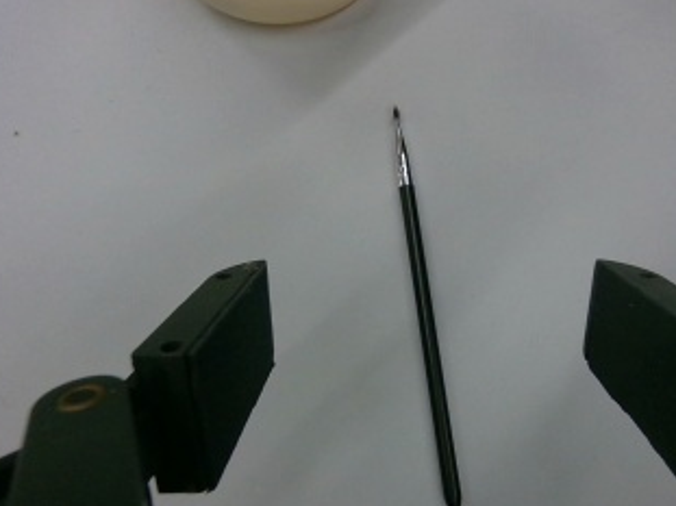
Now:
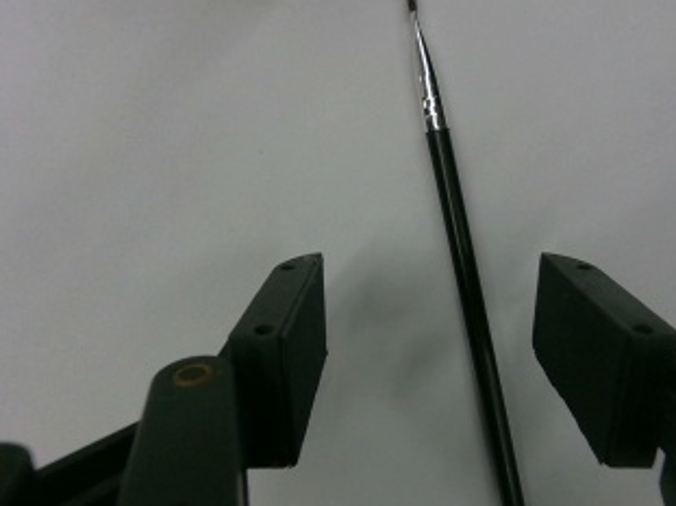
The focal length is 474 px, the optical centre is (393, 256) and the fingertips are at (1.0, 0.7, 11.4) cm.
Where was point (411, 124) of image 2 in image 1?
[390, 183]
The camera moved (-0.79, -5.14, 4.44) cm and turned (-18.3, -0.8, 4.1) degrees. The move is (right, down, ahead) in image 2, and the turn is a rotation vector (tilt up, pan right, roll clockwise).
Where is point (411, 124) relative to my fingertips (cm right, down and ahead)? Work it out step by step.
In image 1: (390, 183)
Lens distortion: small
With the camera's turn undone = (390, 183) rotated by (18.3, 0.8, -4.1) degrees = (385, 14)
Parallax in y = 14 − 124 = -110 px
Pixels from centre = 14 − 256 = -242 px
Depth = (focal length × move down − pixels from centre × move ahead) ÷ parallax = (474 × (-5.14) − (-242) × 4.44) ÷ (-110) = (-2436.36 − (-1074.48)) ÷ (-110) = -1361.88 ÷ (-110) = 12.4 cm
Right of the camera = (x − centre x) × depth ÷ focal length = (411 − 393) × 12.4 ÷ 474 = 0.5 cm
Down from the camera = (y − centre y) × depth ÷ focal length = (124 − 256) × 12.4 ÷ 474 = -3.5 cm
Offset = (right, down, depth) − fingertips = (0.5, -3.5, 12.4) − (1.0, 0.7, 11.4) = (-0.5, -4.2, 1.0) cm
Is that point where the fingertips would close? no
